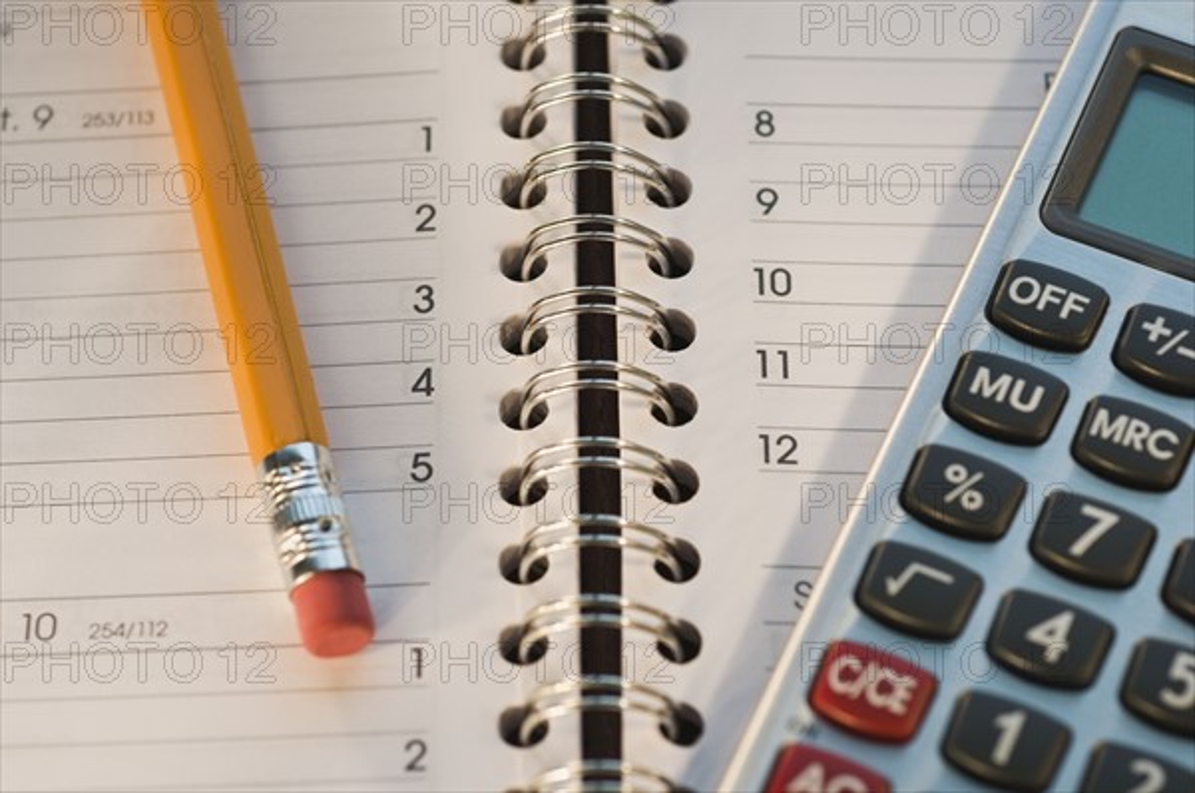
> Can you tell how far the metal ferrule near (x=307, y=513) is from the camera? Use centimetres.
26 cm
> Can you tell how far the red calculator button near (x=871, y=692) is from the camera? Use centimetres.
25 cm
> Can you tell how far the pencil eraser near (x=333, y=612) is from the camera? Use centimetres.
26 cm
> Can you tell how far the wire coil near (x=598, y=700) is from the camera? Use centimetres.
25 cm
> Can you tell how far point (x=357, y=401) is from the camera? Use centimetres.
28 cm
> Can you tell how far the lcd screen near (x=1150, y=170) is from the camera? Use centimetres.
28 cm
